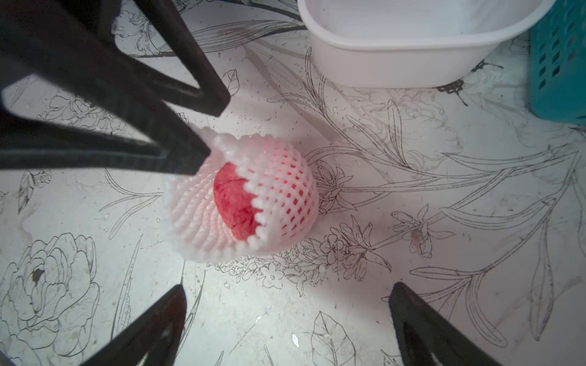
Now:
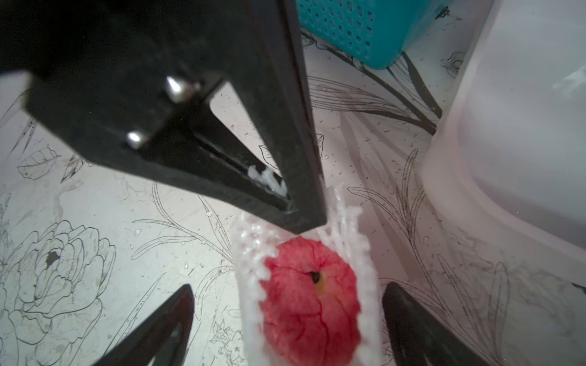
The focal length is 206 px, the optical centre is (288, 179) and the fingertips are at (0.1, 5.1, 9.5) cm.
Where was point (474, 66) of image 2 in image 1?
out of view
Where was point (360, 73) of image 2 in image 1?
[249, 7]
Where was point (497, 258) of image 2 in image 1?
[387, 98]
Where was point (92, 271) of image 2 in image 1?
[78, 265]
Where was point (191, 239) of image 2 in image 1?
[155, 198]
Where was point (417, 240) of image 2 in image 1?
[328, 113]
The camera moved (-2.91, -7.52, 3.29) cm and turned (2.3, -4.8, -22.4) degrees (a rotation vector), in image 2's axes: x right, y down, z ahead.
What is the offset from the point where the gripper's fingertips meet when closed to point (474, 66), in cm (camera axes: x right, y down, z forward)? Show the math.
Match in image 1: out of view, so can't triangulate
Depth by eye ≈ 13.4 cm
Right of the camera ≈ 12.1 cm
Down from the camera ≈ -6.9 cm
Offset = (right, down, depth) − fingertips = (12.1, -6.9, 13.4) − (0.1, 5.1, 9.5) = (12.0, -12.0, 3.9) cm
Would closing now pinch that exact spot? no
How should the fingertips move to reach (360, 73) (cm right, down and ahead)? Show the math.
Match in image 1: (249, 7)
Lens distortion: small, but non-square pixels can throw off triangulation
Depth by eye ≈ 22.4 cm
Right of the camera ≈ 7.9 cm
Down from the camera ≈ -10.7 cm
Offset = (right, down, depth) − fingertips = (7.9, -10.7, 22.4) − (0.1, 5.1, 9.5) = (7.8, -15.8, 12.9) cm
Would closing now pinch that exact spot? no
